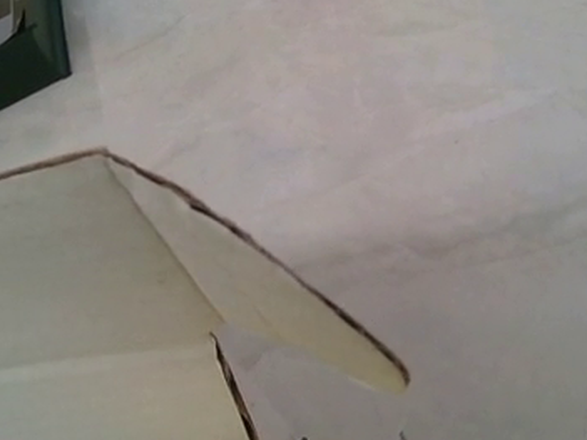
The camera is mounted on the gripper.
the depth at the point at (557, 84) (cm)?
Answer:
Depth: 29.7 cm.
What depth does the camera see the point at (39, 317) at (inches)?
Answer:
I'd say 3.3 in.
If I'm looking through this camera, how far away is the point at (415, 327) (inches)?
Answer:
9.5 in.
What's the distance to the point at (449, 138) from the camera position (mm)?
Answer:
It's roughly 297 mm from the lens.
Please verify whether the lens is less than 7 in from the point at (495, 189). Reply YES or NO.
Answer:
NO
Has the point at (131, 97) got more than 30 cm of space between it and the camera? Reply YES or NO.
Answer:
YES
